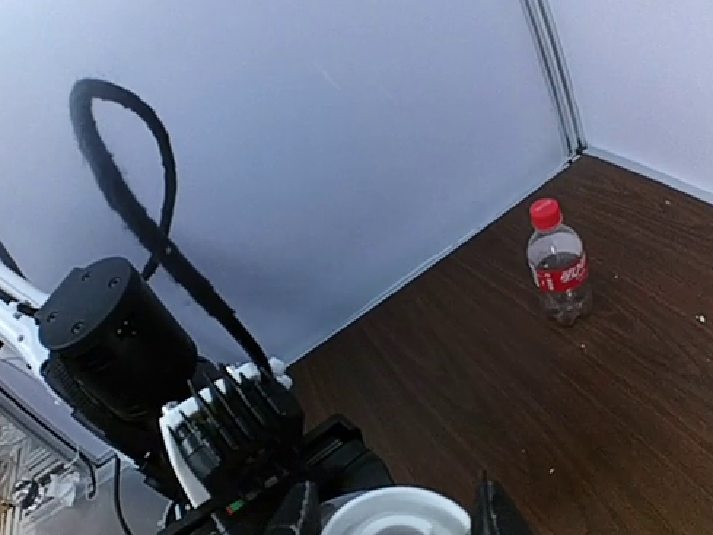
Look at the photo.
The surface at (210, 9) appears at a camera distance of 51.5 cm.
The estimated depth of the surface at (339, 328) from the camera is 77.9 cm.
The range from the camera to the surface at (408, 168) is 71.1 cm.
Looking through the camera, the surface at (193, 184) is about 59.9 cm away.
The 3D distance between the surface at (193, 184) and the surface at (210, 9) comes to 21.8 cm.
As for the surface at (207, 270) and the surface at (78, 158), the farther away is the surface at (207, 270).
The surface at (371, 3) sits 58.6 cm from the camera.
